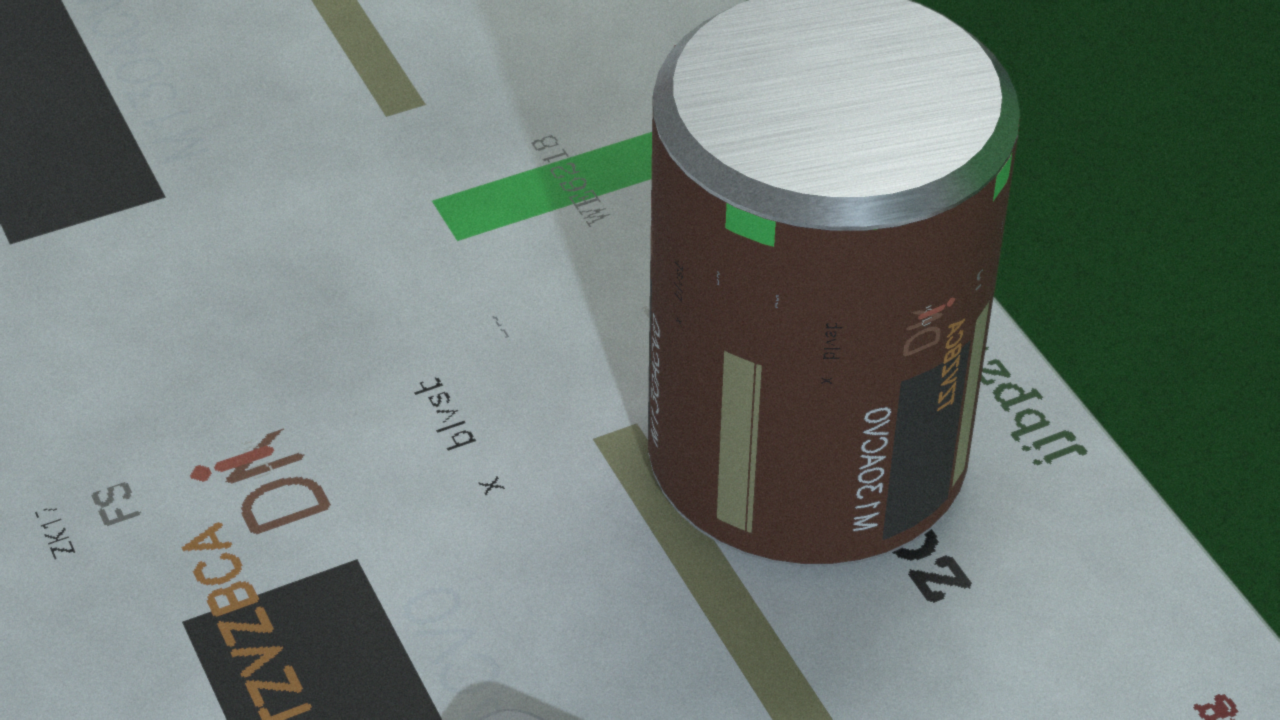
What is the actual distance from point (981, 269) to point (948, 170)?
0.103 ft

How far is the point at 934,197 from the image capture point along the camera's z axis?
19.06 inches

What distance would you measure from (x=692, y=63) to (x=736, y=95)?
1.3 centimetres

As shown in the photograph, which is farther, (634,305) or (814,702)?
(634,305)

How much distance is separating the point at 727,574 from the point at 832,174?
0.112 m

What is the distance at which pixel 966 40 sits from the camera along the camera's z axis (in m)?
0.514

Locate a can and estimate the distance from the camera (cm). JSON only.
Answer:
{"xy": [823, 272], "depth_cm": 49.0}

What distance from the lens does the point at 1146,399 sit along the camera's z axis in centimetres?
183.7

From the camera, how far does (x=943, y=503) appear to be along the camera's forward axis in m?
0.560

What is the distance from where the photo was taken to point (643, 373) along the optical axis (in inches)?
23.64

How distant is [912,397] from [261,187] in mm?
205

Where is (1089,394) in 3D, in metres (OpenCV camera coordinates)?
(0.330, 0.025, 1.840)

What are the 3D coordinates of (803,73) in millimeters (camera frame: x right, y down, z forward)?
(33, -58, 507)

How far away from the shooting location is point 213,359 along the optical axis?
1.977 feet

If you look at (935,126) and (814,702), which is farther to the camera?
(814,702)

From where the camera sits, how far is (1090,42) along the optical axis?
6.980 ft

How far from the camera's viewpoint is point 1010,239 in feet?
6.417

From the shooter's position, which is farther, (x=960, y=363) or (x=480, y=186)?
(x=480, y=186)
